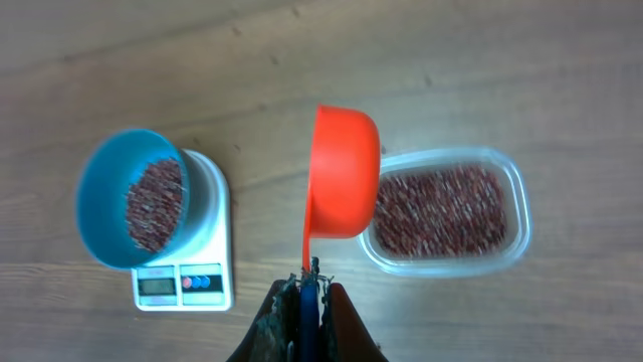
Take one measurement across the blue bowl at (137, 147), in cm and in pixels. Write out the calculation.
True size ~ 16.7 cm
Edge pixels: (133, 130), (133, 266)
Apparent size = 266 - 130 = 136 px
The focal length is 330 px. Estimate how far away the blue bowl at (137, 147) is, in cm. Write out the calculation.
Depth = focal length * true size / apparent size = 330 * 16.7 / 136 = 40.5 cm
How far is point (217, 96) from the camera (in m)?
0.492
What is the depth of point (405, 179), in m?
0.361
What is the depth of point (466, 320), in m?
0.353
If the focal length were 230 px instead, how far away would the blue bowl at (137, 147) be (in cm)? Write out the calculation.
Depth = focal length * true size / apparent size = 230 * 16.7 / 136 = 28.2 cm
